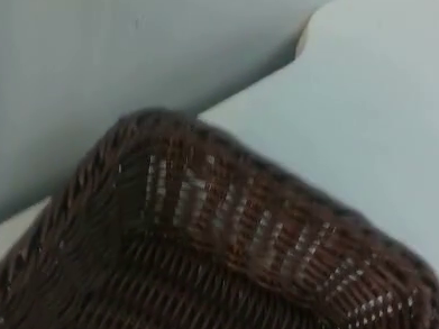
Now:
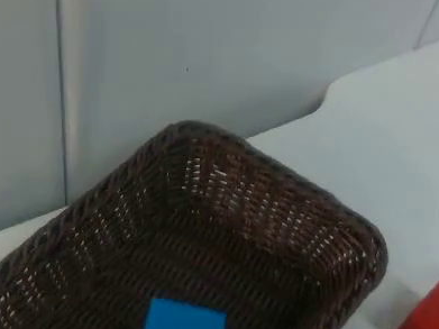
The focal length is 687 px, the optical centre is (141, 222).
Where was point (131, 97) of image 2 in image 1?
[57, 75]
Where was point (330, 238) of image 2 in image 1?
[358, 274]
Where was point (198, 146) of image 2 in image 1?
[163, 146]
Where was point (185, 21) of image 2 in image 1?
out of view
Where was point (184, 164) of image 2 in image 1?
[145, 173]
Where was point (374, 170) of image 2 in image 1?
[379, 139]
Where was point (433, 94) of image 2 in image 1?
[437, 23]
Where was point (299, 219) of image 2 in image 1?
[312, 247]
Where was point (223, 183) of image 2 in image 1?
[201, 197]
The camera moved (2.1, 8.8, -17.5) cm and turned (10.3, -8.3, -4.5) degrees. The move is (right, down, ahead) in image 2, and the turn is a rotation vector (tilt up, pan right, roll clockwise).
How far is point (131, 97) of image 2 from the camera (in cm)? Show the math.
In image 1: (57, 75)
Lens distortion: small
Without the rotation = (57, 75) rotated by (-10.3, 8.3, 4.5) degrees = (165, 199)
Parallax in y = 199 − 97 = 102 px
Pixels from centre = 199 − 222 = -23 px
Depth = (focal length × move down − pixels from centre × move ahead) / parallax = (687 × 8.8 − (-23) × (-17.5)) / 102 = (6045.6 − 402.5) / 102 = 5643.1 / 102 = 55.3 cm
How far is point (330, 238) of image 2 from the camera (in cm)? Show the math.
In image 1: (358, 274)
Lens distortion: small
Without the rotation = (358, 274) rotated by (-10.3, 8.3, 4.5) degrees = (473, 431)
Parallax in y = 431 − 238 = 193 px
Pixels from centre = 431 − 222 = 209 px
Depth = (focal length × move down − pixels from centre × move ahead) / parallax = (687 × 8.8 − 209 × (-17.5)) / 193 = (6045.6 − (-3657.5)) / 193 = 9703.1 / 193 = 50.3 cm
